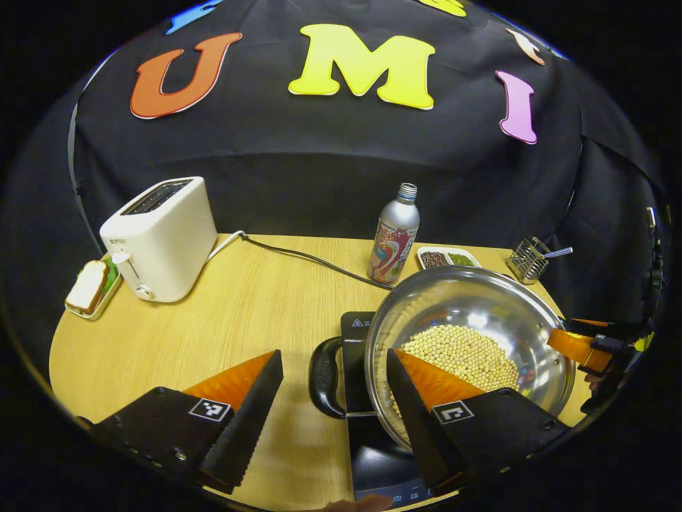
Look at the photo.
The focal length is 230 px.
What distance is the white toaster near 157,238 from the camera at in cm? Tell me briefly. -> Approximately 23.1 centimeters.
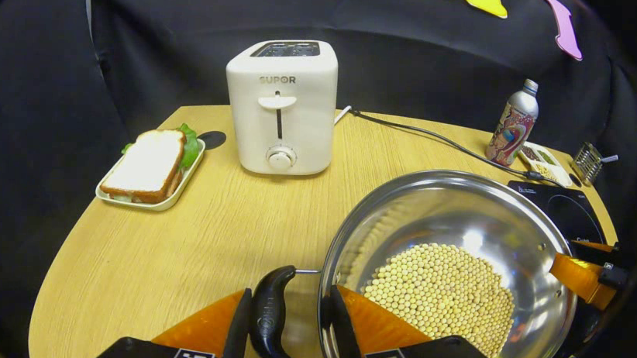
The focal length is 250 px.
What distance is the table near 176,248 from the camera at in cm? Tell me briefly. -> Approximately 21.9 centimeters.
